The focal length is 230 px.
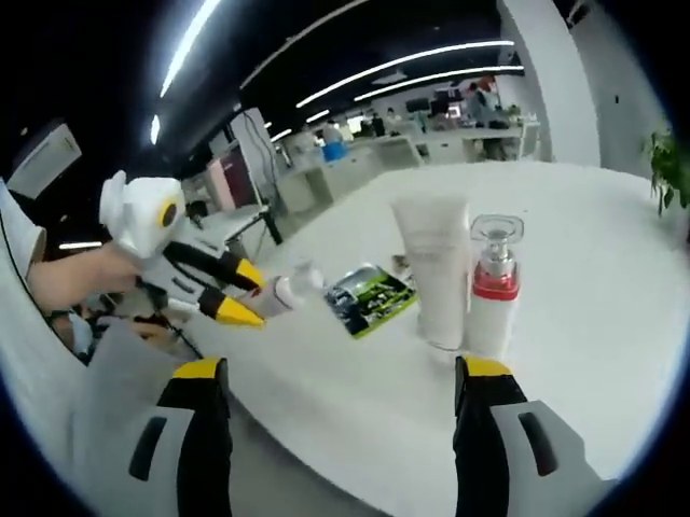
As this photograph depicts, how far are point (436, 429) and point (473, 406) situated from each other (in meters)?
0.15

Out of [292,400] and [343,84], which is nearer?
[292,400]

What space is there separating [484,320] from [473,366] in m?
0.08

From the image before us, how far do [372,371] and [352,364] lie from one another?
31 millimetres

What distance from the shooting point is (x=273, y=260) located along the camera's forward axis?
663 millimetres

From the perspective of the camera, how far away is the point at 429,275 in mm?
171

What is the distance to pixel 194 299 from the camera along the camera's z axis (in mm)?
179

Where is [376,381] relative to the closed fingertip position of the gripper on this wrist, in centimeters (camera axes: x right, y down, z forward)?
(3.0, 8.7, 11.1)

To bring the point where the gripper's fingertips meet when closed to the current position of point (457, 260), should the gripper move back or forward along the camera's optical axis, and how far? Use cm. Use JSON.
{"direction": "forward", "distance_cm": 2.4}

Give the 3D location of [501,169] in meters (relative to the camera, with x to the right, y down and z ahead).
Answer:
(0.653, -0.369, 0.710)

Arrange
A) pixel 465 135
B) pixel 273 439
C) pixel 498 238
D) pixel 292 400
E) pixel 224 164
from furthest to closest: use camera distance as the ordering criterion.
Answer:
pixel 465 135
pixel 224 164
pixel 292 400
pixel 273 439
pixel 498 238

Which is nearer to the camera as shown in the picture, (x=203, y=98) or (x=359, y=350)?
(x=359, y=350)

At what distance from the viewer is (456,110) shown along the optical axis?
3.20 metres

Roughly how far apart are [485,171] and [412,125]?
304.6 cm

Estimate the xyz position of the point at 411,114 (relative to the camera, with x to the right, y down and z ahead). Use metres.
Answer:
(1.389, -2.893, 3.730)

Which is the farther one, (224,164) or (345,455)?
(224,164)

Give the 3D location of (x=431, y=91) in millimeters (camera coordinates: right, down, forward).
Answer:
(1746, -3272, 3270)

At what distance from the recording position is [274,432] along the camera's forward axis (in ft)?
0.69

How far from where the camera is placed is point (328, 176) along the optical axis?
296.0cm

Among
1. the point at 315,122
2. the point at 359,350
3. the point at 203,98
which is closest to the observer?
the point at 359,350

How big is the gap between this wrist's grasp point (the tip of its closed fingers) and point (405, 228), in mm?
95

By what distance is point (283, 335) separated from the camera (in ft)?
1.20

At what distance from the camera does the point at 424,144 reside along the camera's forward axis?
6.852 ft

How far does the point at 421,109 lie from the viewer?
3592 millimetres

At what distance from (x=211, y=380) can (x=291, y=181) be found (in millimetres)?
3720

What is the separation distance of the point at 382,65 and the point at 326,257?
477.3cm

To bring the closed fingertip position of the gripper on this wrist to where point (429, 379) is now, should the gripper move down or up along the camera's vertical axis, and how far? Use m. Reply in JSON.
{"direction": "down", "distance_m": 0.077}
